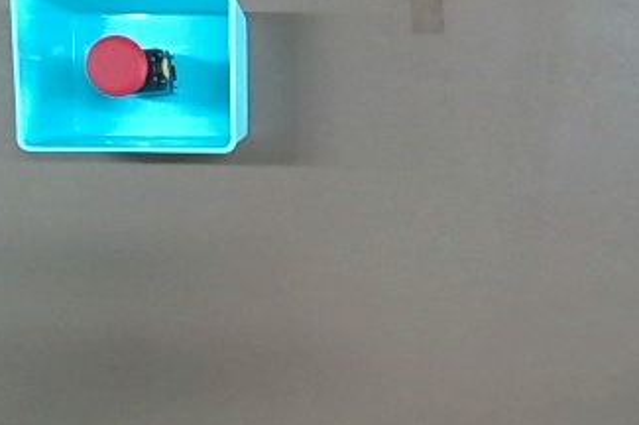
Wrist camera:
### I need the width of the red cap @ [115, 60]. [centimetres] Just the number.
3.8

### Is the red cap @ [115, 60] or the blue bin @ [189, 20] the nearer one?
red cap

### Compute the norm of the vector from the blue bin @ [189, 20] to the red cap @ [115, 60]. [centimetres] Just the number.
8.9

